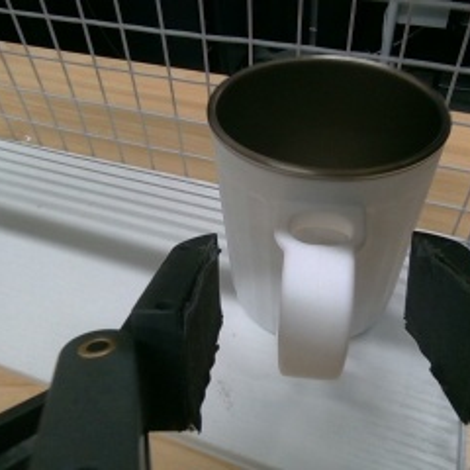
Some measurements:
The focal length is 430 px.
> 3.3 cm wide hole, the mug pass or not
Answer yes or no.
no
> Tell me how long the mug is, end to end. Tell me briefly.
12 cm end to end.
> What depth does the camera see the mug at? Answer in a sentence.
I'd estimate 20 cm.
